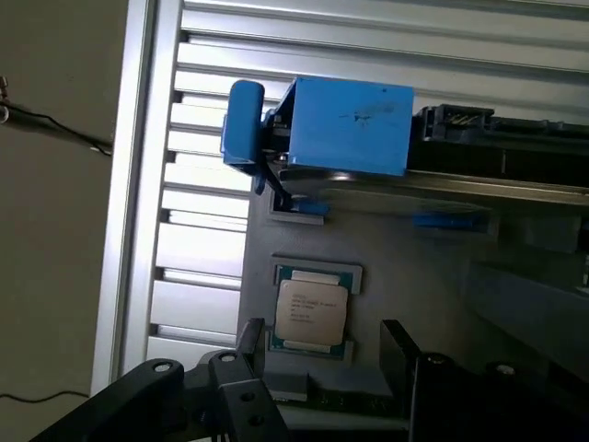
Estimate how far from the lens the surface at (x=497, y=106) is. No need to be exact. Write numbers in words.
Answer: twenty-three centimetres
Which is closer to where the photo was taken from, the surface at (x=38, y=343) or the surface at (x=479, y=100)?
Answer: the surface at (x=479, y=100)
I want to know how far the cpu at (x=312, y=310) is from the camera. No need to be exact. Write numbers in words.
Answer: twenty-two centimetres
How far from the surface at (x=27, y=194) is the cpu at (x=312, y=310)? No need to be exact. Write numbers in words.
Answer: one hundred sixteen centimetres
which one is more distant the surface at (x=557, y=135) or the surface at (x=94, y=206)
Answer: the surface at (x=94, y=206)
